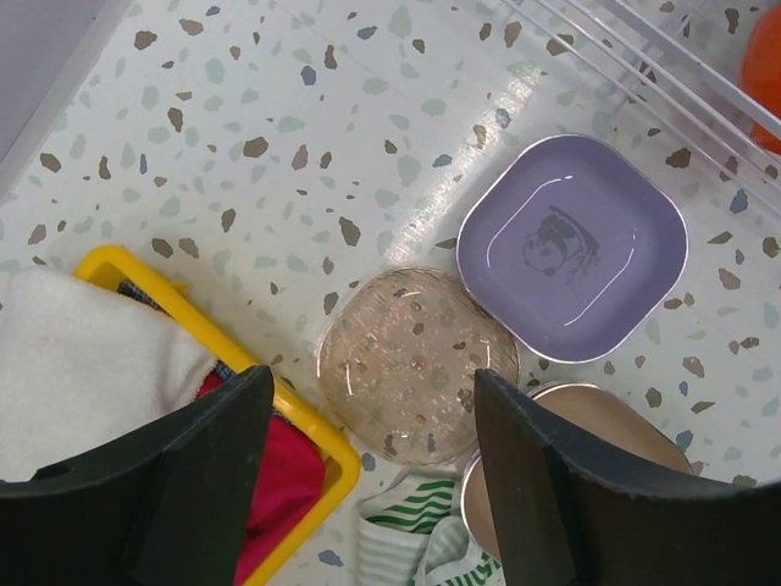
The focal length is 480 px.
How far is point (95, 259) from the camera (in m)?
0.33
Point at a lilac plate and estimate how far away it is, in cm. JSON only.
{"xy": [574, 247], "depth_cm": 37.0}
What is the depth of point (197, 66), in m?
0.38
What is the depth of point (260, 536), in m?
0.34
